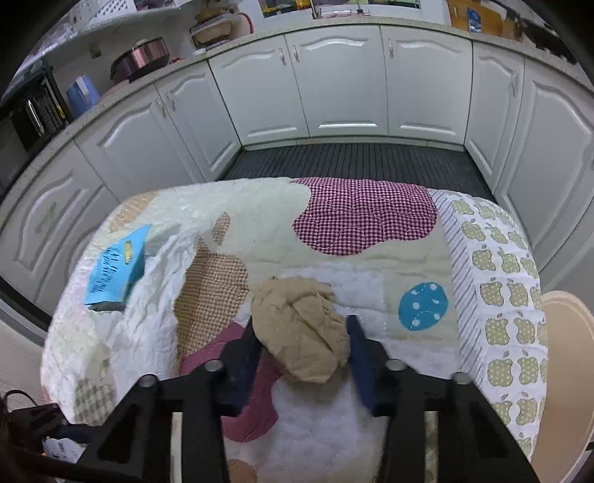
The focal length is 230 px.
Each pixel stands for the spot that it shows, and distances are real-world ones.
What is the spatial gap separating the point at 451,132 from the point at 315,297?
1.38 m

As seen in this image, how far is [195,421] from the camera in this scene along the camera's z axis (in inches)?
1.99

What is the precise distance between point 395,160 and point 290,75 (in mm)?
704

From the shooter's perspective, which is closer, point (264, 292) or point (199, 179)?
point (264, 292)

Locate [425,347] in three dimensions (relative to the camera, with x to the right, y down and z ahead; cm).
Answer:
(6.9, 4.5, 10.5)

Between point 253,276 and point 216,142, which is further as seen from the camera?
point 216,142

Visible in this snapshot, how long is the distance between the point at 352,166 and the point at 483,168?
0.68 metres

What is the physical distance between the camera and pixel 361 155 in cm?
108.2

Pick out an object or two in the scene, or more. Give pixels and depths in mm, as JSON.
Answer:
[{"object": "crumpled brown paper wad", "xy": [300, 330], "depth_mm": 93}, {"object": "quilted tabletop", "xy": [371, 260], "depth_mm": 142}]

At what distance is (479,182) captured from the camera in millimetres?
808

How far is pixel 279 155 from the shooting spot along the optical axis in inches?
48.80

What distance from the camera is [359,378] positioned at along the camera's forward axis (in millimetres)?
84

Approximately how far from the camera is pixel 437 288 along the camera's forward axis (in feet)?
0.40

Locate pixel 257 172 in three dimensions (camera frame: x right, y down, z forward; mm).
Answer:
(-228, -505, 1178)

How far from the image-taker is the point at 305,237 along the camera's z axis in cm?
16.5

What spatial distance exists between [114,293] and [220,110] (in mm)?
1308

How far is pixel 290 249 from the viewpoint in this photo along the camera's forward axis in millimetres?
163

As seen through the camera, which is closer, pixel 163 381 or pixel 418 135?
pixel 163 381
